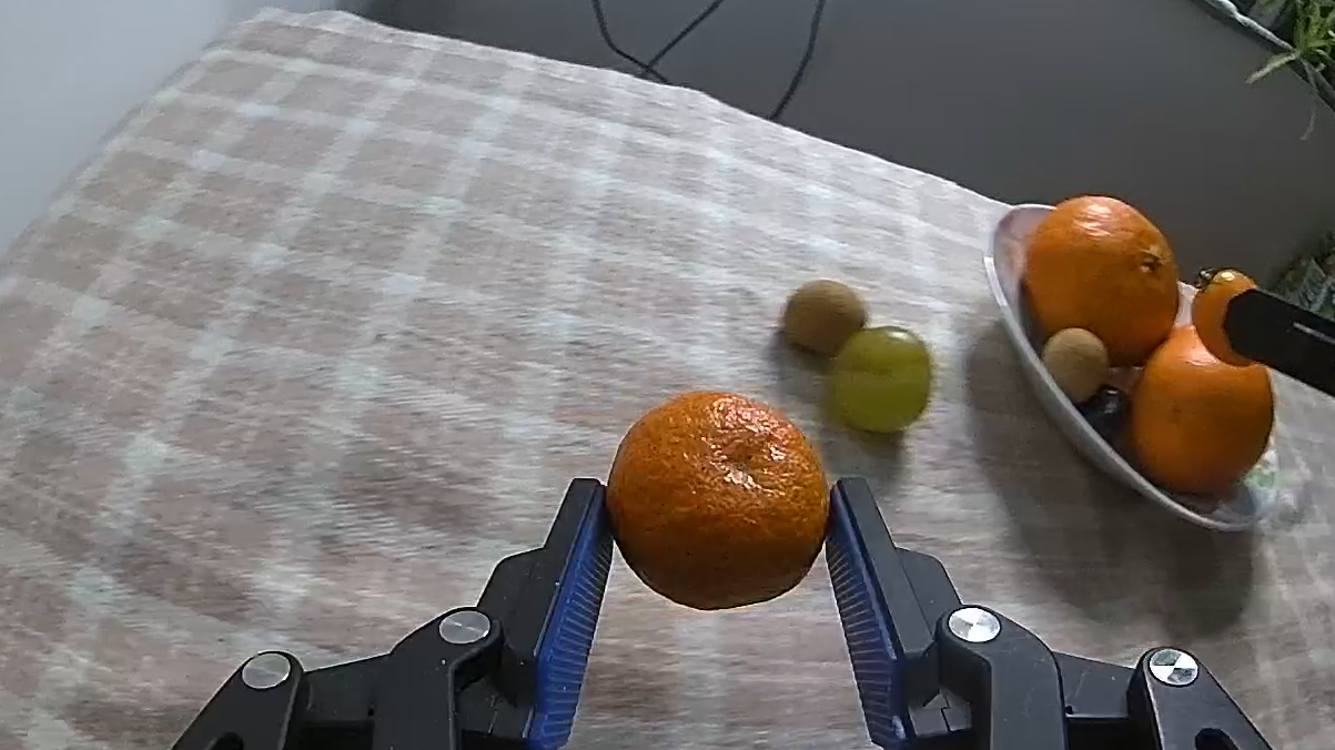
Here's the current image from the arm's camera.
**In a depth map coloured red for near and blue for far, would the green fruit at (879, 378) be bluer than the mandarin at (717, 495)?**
yes

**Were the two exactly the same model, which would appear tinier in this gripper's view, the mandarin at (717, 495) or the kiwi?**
the kiwi

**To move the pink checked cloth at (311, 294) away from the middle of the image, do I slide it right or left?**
left

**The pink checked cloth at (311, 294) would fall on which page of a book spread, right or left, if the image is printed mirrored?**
right

